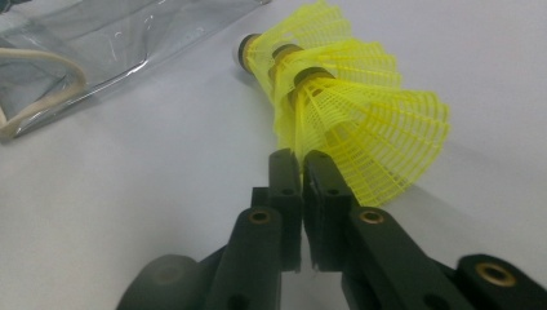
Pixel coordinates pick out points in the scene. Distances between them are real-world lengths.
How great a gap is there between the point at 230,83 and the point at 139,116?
0.219 feet

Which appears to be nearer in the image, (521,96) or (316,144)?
(316,144)

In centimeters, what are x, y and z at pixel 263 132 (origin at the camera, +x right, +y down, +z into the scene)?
(-0.5, -1.4, 16.9)

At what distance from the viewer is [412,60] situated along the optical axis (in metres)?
0.19

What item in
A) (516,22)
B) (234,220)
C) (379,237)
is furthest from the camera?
(516,22)

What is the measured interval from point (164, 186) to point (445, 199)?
14.3 centimetres

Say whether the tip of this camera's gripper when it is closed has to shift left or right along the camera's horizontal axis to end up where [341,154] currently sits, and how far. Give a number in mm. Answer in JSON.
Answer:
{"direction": "right", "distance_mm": 26}

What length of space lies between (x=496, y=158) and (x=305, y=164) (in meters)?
0.11

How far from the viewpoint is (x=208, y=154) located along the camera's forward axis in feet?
0.54

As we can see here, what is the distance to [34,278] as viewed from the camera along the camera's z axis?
13.3 cm

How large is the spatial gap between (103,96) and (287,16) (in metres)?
0.17

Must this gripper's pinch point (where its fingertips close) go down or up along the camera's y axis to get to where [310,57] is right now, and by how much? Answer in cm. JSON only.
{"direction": "up", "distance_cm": 5.9}

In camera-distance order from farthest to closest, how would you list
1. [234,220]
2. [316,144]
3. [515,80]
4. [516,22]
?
[516,22], [515,80], [234,220], [316,144]

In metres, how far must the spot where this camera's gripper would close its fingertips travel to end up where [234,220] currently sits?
0.04

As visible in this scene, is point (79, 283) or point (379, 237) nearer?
point (379, 237)

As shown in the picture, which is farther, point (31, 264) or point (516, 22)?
point (516, 22)

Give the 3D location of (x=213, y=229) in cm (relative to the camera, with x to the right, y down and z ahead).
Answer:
(-2.9, 3.6, 13.6)

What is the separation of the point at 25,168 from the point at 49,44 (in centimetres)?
16.3

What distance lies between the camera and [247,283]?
0.168 ft

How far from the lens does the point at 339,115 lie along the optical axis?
0.12 m

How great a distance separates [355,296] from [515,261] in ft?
0.29

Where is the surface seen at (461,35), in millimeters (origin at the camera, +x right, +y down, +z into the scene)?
(134, -85, 197)

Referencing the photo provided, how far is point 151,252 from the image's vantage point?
0.437ft

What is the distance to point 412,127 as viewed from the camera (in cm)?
13.6

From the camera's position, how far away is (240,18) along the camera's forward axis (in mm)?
256

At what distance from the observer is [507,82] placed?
0.17 metres

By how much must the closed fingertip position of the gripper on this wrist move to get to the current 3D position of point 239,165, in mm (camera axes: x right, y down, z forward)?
(-28, -2, 44)
